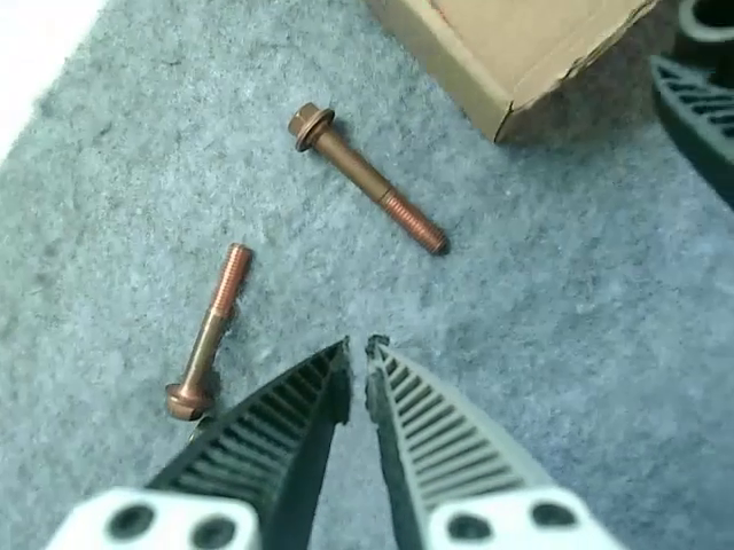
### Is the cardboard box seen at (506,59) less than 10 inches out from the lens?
Yes

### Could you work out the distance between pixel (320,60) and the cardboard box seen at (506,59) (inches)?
2.9 inches

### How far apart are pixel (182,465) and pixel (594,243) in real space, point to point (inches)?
Just about 6.5 inches.

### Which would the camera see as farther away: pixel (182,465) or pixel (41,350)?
pixel (41,350)

